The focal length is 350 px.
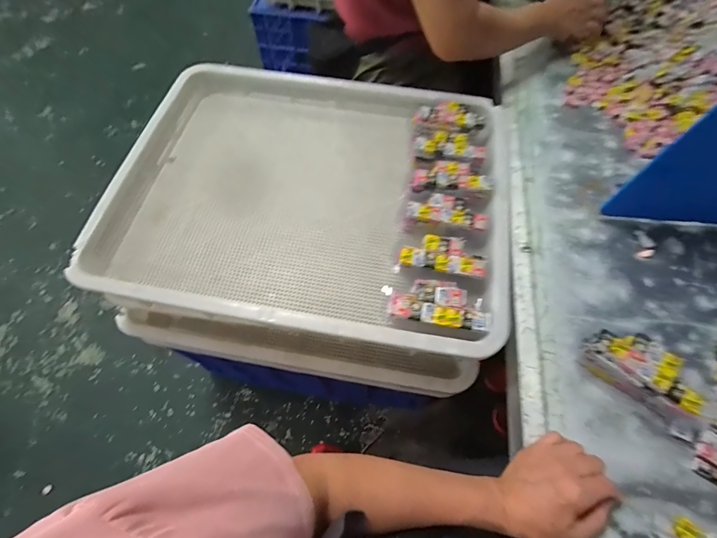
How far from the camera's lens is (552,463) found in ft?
1.21

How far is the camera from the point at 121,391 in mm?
1092

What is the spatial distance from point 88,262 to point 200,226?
17.4 centimetres

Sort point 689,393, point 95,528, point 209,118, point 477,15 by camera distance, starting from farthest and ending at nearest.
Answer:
point 209,118
point 477,15
point 689,393
point 95,528

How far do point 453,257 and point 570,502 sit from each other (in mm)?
298

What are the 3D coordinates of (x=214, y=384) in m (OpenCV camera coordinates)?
(-0.450, 0.361, 1.080)

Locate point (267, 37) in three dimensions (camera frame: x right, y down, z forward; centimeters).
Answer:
(-34.8, -88.7, 132.5)

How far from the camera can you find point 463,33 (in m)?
0.58

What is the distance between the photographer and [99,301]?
122.8 centimetres

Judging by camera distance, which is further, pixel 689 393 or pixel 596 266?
pixel 596 266

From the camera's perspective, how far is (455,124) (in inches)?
24.28

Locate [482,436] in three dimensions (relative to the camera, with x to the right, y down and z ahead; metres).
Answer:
(0.312, 0.419, 0.865)

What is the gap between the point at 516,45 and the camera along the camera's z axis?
2.135 feet

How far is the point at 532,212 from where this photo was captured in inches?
21.94

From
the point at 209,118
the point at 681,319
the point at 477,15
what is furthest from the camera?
the point at 209,118

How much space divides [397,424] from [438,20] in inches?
37.66

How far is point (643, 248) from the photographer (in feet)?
1.72

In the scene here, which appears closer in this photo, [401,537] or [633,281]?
[401,537]

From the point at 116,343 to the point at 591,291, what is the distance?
132.3 cm

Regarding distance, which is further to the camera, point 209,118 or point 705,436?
point 209,118

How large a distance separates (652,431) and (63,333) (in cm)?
155.6

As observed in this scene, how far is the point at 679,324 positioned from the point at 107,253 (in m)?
0.85

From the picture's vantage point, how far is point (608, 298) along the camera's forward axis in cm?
48.9
